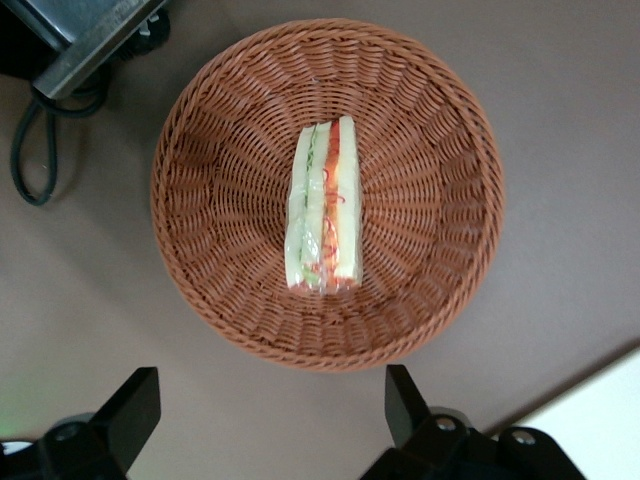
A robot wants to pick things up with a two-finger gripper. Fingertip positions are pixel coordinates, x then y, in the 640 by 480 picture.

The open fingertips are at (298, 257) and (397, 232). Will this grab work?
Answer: No

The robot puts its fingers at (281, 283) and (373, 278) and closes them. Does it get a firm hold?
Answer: Yes

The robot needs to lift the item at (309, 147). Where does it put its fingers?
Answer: [[275, 257], [373, 236]]

